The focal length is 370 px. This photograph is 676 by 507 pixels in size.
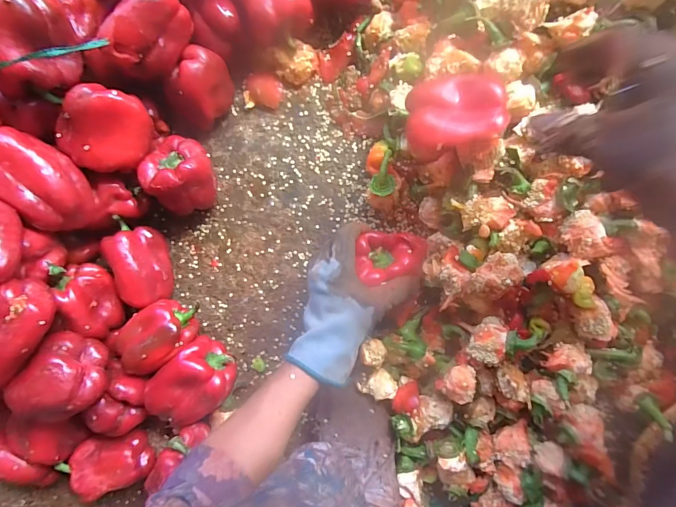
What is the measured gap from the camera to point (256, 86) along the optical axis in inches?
17.25

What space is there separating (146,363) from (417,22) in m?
0.456

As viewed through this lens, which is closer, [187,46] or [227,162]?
[187,46]

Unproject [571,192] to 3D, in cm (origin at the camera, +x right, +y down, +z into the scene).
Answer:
(21.2, -5.5, 33.7)

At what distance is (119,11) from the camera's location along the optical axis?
1.038 feet

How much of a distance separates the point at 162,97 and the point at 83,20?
0.091 metres

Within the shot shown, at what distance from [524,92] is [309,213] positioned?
0.837 feet

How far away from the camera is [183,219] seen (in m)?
0.463

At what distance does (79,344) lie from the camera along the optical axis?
370mm

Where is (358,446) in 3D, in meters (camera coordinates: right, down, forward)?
(0.022, 0.208, 0.394)

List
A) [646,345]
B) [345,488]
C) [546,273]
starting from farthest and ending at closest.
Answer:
[646,345]
[546,273]
[345,488]

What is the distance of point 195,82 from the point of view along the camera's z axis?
38.9 cm

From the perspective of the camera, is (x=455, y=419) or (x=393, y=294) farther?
(x=455, y=419)

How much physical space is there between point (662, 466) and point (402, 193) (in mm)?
367

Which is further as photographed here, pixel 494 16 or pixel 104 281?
pixel 104 281

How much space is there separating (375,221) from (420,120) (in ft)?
0.454

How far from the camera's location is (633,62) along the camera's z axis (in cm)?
21.0

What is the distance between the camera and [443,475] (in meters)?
0.407

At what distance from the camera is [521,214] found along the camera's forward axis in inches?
14.49

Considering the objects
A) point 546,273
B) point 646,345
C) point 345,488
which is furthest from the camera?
point 646,345

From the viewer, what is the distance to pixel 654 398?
367 mm

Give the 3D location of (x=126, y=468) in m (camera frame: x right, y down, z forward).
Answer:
(-0.239, 0.244, 0.417)

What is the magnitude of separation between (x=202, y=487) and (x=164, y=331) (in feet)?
0.640
